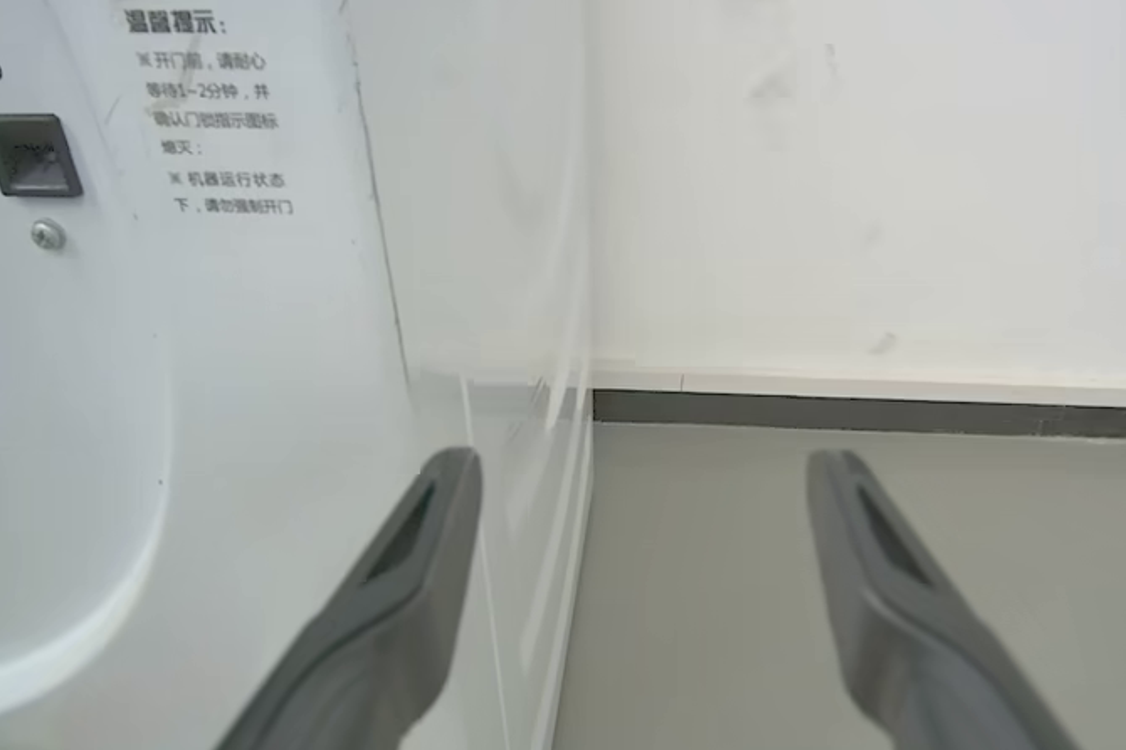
From one end to the other, the warning sticker located at column 212, row 120 is roughly 0.050 m.
Between the washing machine and the warning sticker located at column 212, row 120, the one more in the foreground is the warning sticker.
From the washing machine located at column 78, row 234 to the warning sticker located at column 212, row 120 it is 0.074 m.
